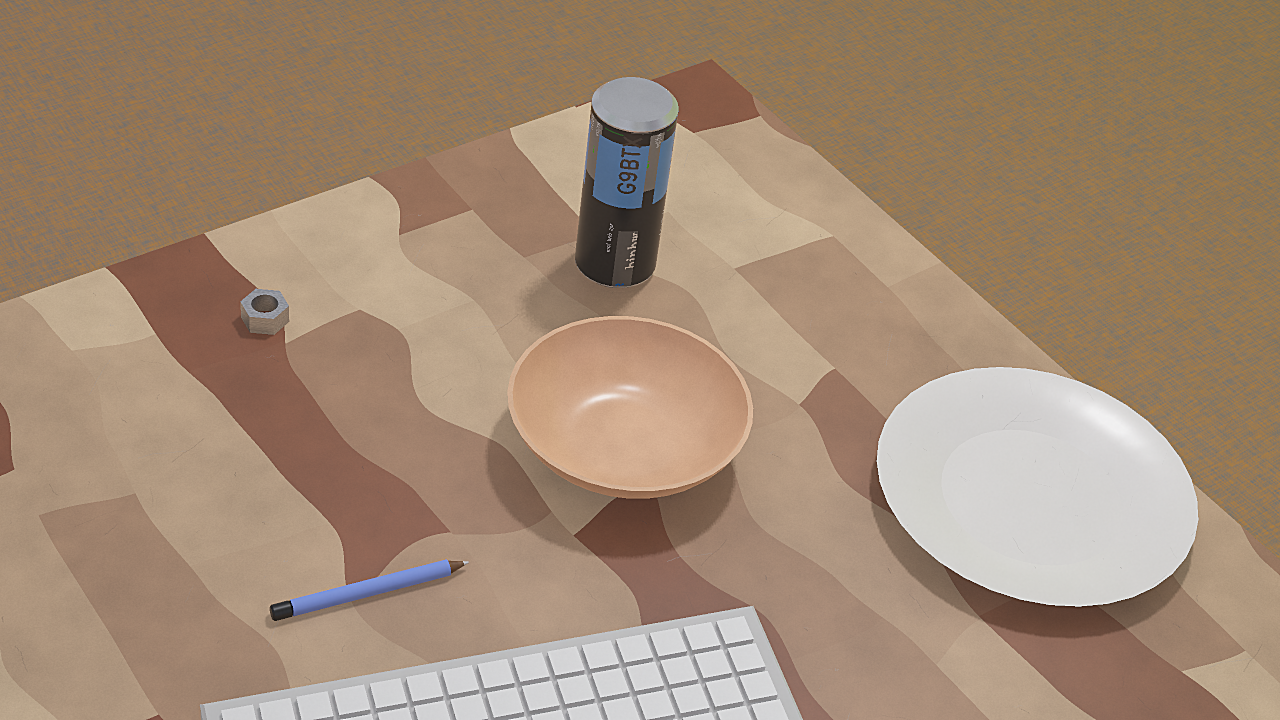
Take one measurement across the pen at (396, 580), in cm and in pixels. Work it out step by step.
Physical size: about 11.3 cm
Edges: (270, 613), (468, 562)
Size in pixels = sqrt((468 - 270)^2 + (613 - 562)^2) = 204 px
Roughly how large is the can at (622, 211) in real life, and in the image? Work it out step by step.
Physical size: about 13.9 cm
Edges: (614, 287), (638, 78)
Size in pixels = sqrt((638 - 614)^2 + (287 - 78)^2) = 210 px
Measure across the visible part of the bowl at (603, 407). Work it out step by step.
Physical size: about 14.3 cm
Edges: (508, 407), (752, 407)
Size in pixels = 752 - 508 = 244 px
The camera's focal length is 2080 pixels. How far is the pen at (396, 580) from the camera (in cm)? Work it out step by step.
Distance from the camera = focal length * physical size / size in pixels = 2080 * 11.3 / 204 = 115.2 cm
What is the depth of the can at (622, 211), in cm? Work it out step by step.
Distance from the camera = focal length * physical size / size in pixels = 2080 * 13.9 / 210 = 137.7 cm
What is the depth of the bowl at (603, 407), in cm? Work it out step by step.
Distance from the camera = focal length * physical size / size in pixels = 2080 * 14.3 / 244 = 121.9 cm
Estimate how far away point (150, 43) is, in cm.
294.4
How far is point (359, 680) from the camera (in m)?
1.076
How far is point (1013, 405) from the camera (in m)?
1.282
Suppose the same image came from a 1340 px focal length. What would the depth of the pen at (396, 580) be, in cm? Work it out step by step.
Distance from the camera = focal length * physical size / size in pixels = 1340 * 11.3 / 204 = 74.2 cm
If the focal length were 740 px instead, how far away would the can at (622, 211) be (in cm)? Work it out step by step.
Distance from the camera = focal length * physical size / size in pixels = 740 * 13.9 / 210 = 49.0 cm
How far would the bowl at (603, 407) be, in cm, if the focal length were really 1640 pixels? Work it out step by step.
Distance from the camera = focal length * physical size / size in pixels = 1640 * 14.3 / 244 = 96.1 cm
